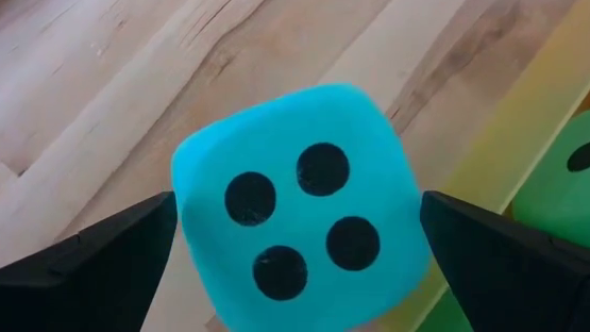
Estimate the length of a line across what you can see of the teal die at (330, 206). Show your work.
Actual size ≈ 7.6 cm
Edges: (193, 259), (412, 175)
Apparent size = √((412 - 193)² + (259 - 175)²) = 235 px
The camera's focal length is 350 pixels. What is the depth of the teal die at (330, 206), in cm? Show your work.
Distance from the camera = focal length · actual size / apparent size = 350 · 7.6 / 235 = 11.3 cm
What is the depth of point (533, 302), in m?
0.068
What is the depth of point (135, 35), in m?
0.195
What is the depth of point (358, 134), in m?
0.110
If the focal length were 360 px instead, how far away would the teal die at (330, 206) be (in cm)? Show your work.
Distance from the camera = focal length · actual size / apparent size = 360 · 7.6 / 235 = 11.6 cm
